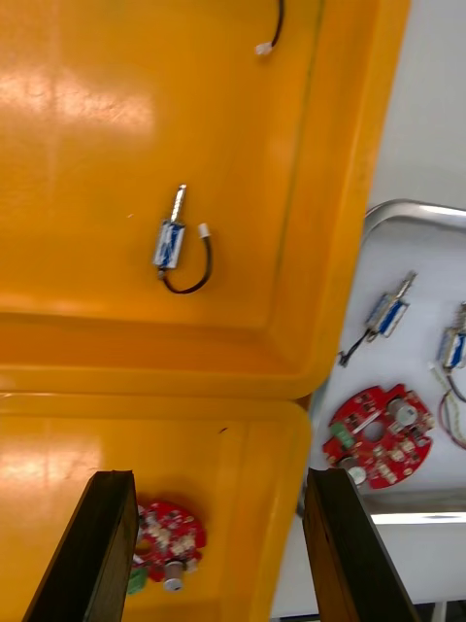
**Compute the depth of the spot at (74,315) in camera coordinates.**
25.3 centimetres from the camera.

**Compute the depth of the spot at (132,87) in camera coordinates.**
22.4 centimetres from the camera.

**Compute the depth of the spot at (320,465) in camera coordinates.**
32.0 centimetres from the camera.

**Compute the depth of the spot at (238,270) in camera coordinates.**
26.6 centimetres from the camera.

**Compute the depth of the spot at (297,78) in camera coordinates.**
23.8 centimetres from the camera.

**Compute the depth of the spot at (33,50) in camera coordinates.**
21.0 centimetres from the camera.

